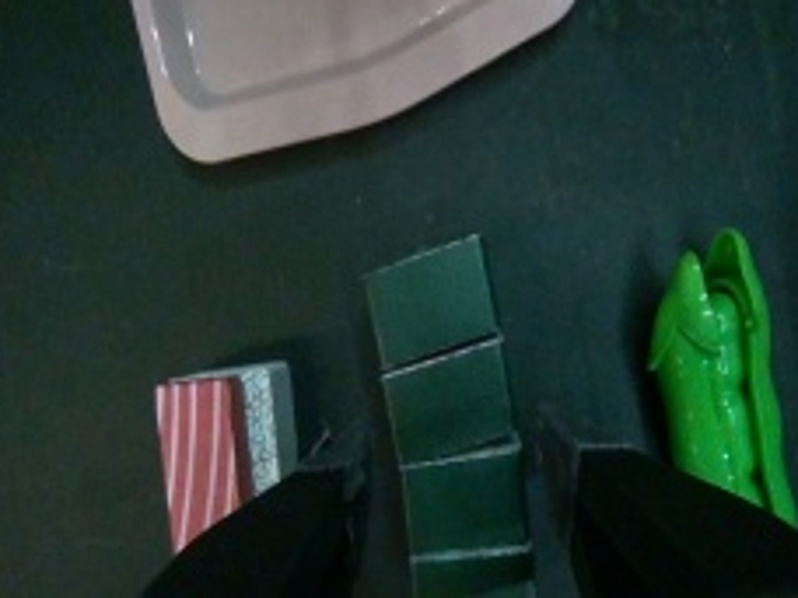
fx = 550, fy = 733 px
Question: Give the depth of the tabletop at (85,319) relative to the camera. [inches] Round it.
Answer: approx. 8 inches

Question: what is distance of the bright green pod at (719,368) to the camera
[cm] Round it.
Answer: approx. 16 centimetres

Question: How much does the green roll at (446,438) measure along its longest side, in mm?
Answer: approx. 34 millimetres

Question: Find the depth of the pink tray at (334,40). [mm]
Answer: approx. 183 millimetres

